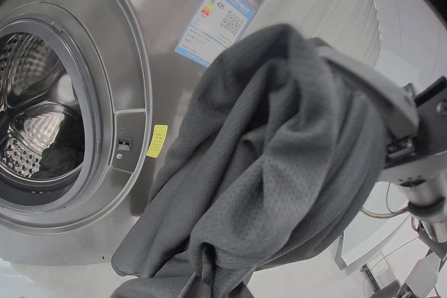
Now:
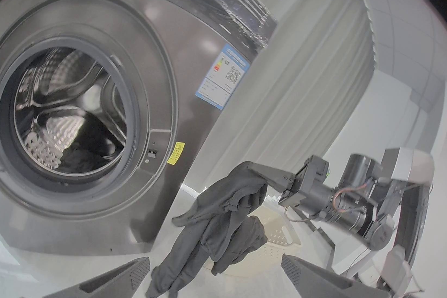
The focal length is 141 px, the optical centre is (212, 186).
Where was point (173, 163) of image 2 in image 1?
[155, 156]
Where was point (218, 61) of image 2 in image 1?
[208, 3]
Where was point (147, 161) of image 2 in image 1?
[119, 156]
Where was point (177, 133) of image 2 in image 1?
[154, 111]
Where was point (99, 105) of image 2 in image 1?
[73, 95]
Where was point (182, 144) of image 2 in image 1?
[164, 128]
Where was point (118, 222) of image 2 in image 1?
[103, 231]
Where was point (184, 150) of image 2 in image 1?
[167, 136]
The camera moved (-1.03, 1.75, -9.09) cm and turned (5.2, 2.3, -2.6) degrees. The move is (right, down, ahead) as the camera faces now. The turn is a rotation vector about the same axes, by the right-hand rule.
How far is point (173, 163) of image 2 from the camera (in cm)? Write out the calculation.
In image 1: (155, 156)
Lens distortion: small
Corrected for the turn = (155, 156) rotated by (-5.2, -2.3, 2.6) degrees = (150, 166)
Disparity in x = 150 − 173 = -23 px
Pixels from centre = 150 − 212 = -62 px
Depth = (focal length × move right − pixels from centre × move ahead) / disparity = (141 × (-1.03) − (-62) × (-9.09)) / (-23) = (-145.23 − 563.58) / (-23) = -708.81 / (-23) = 30.8 cm
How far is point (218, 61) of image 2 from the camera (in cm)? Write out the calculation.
In image 1: (208, 3)
Lens distortion: too large to triangulate
Estimated depth ≈ 19.2 cm
